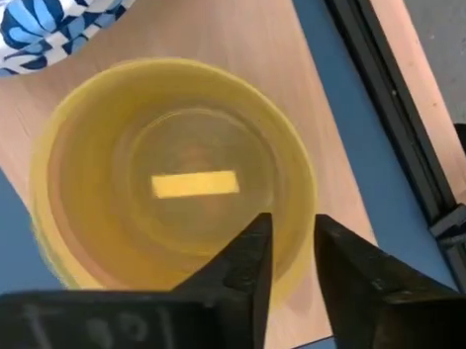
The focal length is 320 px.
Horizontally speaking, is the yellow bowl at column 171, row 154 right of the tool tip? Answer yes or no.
No.
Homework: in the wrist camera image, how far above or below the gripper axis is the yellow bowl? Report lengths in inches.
0.4 in up.
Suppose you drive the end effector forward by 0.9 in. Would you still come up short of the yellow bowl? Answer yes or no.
Yes.
